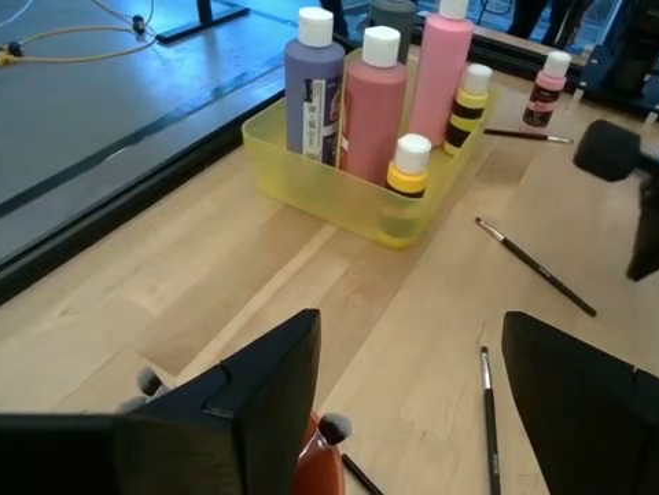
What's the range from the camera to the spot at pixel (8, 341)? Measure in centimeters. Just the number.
32.3
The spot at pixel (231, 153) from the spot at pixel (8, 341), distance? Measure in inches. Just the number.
10.4
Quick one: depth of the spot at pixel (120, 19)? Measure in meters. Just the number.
2.850
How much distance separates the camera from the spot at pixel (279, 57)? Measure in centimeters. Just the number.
263.7
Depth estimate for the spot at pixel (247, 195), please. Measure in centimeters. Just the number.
44.5
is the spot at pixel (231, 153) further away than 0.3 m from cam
Yes.
